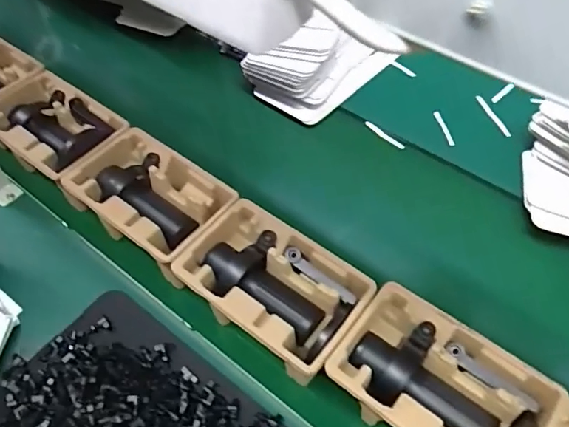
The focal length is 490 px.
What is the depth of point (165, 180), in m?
0.693
